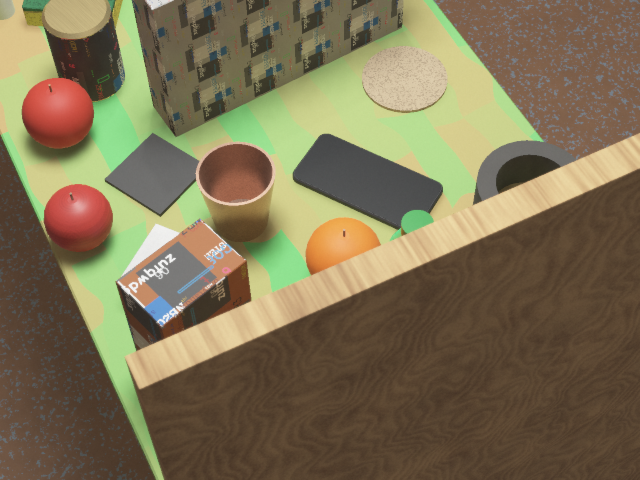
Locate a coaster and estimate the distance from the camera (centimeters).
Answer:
(404,79), 133.9 centimeters

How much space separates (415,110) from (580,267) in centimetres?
63.5

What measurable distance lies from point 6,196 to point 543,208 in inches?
72.41

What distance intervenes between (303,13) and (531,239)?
2.247 ft

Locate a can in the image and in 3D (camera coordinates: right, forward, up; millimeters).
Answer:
(85,45), at (-249, 1253, 207)

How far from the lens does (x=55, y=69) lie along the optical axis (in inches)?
53.57

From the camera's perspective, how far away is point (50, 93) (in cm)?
124.7

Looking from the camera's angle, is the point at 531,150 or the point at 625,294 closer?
the point at 625,294

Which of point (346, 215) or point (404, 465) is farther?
point (346, 215)

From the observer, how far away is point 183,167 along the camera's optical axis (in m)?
1.272

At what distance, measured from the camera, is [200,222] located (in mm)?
1053

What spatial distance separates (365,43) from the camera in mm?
1371

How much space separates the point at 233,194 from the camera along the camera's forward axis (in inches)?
48.91

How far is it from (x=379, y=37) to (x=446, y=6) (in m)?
1.250

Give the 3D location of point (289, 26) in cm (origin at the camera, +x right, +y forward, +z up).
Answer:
(-3.3, 127.2, 23.0)

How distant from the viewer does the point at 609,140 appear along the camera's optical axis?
2.364 metres

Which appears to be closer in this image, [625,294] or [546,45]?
[625,294]

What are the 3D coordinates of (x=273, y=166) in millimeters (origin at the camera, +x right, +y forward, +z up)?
(-46, 1174, 73)

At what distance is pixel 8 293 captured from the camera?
2185mm
